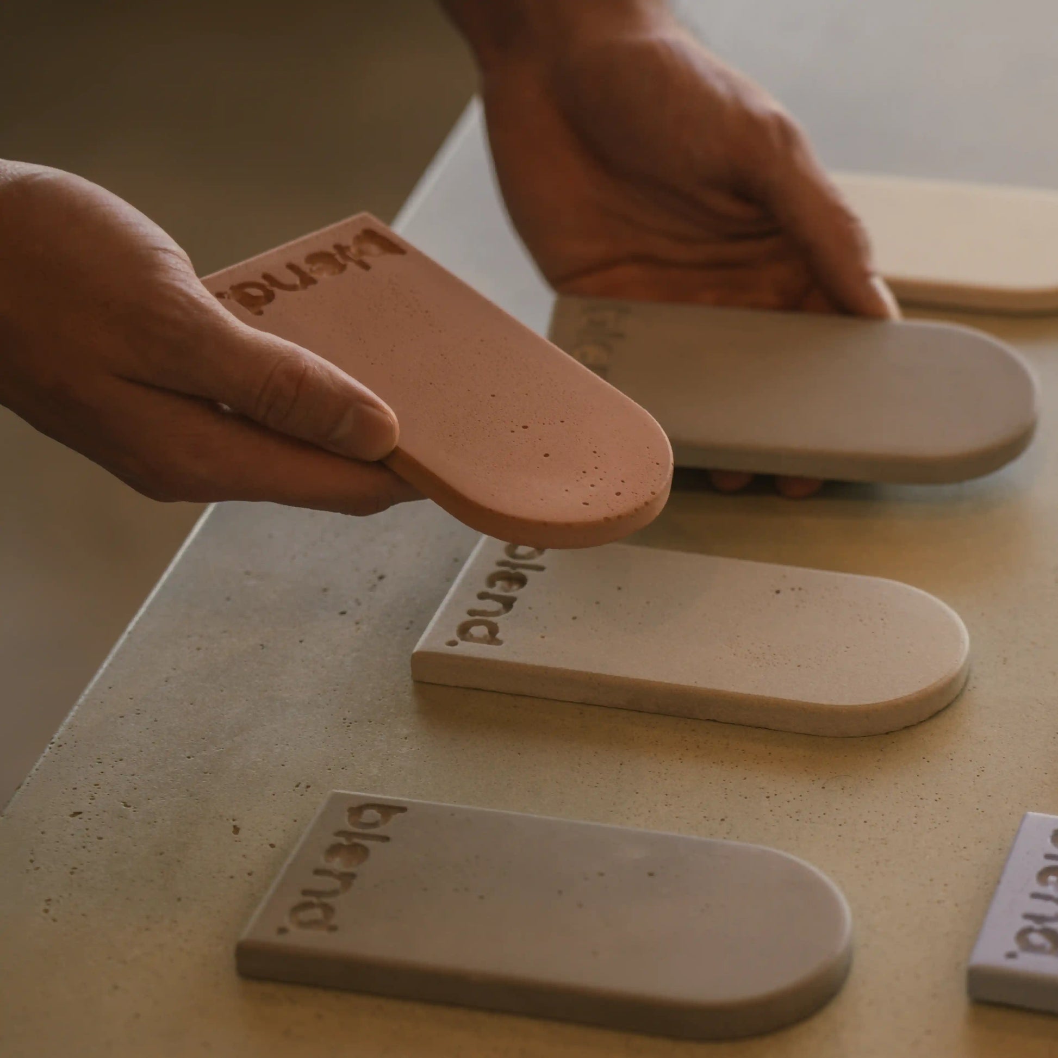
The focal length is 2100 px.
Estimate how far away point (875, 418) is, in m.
0.705
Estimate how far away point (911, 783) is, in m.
0.596
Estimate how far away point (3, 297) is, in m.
0.606
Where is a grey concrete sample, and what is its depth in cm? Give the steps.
Location: (550, 920)
Endpoints: (271, 890), (851, 949)
Apparent size = sqrt((851 - 271)^2 + (949 - 890)^2) = 583 px
True size: about 15.0 cm
Depth = focal length * true size / apparent size = 2100 * 15.0 / 583 = 54.0 cm
